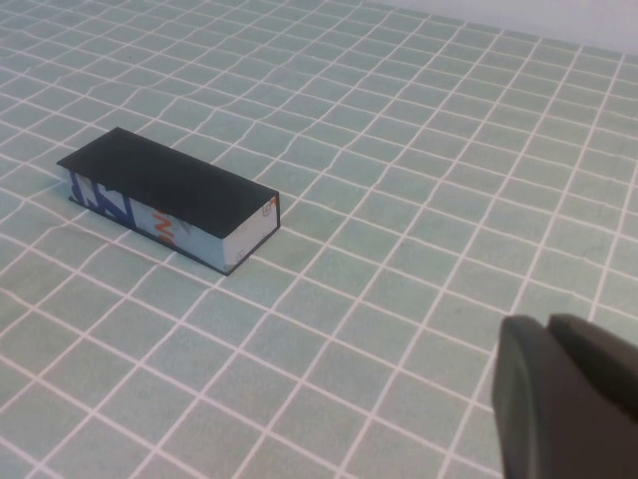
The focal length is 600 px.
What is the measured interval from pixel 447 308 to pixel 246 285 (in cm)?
14.9

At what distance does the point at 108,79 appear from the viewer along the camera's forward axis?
27.90 inches

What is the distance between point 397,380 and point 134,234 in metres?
0.251

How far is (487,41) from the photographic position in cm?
77.6

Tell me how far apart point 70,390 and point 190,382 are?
0.251ft

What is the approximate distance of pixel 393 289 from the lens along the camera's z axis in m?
0.453

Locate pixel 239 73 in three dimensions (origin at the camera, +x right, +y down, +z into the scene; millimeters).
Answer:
(-92, -212, 720)

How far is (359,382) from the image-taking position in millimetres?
393

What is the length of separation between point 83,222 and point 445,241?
0.304 m

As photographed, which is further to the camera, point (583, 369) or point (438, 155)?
point (438, 155)

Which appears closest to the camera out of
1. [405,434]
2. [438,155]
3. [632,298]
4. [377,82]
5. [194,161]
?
[405,434]

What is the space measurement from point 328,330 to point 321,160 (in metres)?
0.215

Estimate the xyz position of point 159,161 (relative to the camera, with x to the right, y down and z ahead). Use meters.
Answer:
(-0.132, -0.076, 0.508)

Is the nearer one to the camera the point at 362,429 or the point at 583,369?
the point at 583,369

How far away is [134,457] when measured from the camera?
1.168ft

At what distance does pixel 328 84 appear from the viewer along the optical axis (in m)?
0.697

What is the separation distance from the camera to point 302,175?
0.565 meters

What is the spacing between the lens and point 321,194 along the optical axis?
542 millimetres

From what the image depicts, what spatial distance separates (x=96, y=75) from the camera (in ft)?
2.346

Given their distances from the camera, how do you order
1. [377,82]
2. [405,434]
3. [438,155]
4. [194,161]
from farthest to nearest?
[377,82] → [438,155] → [194,161] → [405,434]

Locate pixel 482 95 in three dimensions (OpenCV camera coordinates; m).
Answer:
(0.184, -0.174, 0.673)

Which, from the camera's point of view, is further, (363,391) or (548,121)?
(548,121)

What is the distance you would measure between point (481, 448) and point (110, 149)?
1.235 ft
